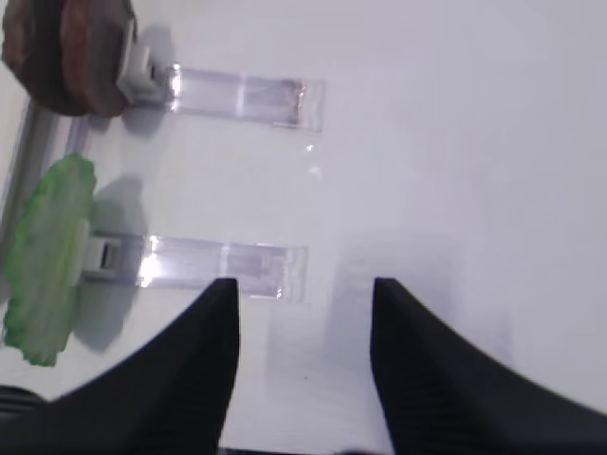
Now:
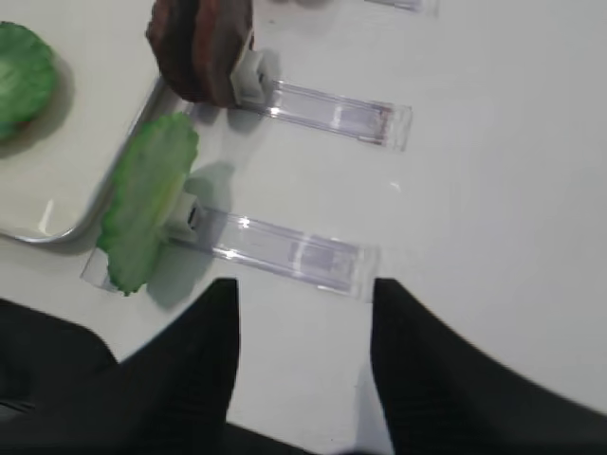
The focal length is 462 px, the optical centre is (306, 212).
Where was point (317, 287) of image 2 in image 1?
[249, 297]
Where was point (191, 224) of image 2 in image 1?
[105, 265]
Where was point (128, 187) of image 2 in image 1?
[24, 277]
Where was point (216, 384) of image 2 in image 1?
on the gripper
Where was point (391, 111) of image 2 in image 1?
[302, 87]
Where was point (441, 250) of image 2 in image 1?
[367, 239]
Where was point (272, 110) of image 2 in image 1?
[172, 104]
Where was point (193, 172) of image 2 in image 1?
[96, 196]
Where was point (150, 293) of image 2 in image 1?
[79, 338]
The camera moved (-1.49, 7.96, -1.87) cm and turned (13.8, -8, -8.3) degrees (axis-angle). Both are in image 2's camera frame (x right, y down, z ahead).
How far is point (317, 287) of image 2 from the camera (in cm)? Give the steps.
Same point in image 1: (249, 297)
Lens distortion: small
Without the rotation = (249, 297) rotated by (-13.8, 8, 8.3) degrees = (291, 413)
Shift in y = 413 - 287 = 126 px
Pixels from centre = 413 - 212 = 201 px
Depth = (focal length * move down - pixels from centre * move ahead) / shift = (462 * 7.96 - 201 * (-1.87)) / 126 = (3677.52 - (-375.87)) / 126 = 4053.39 / 126 = 32.2 cm
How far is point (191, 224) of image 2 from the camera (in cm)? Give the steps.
Same point in image 1: (105, 265)
Lens distortion: small
Without the rotation = (105, 265) rotated by (-13.8, 8, 8.3) degrees = (156, 351)
Shift in y = 351 - 224 = 127 px
Pixels from centre = 351 - 212 = 139 px
Depth = (focal length * move down - pixels from centre * move ahead) / shift = (462 * 7.96 - 139 * (-1.87)) / 127 = (3677.52 - (-259.93)) / 127 = 3937.45 / 127 = 31.0 cm
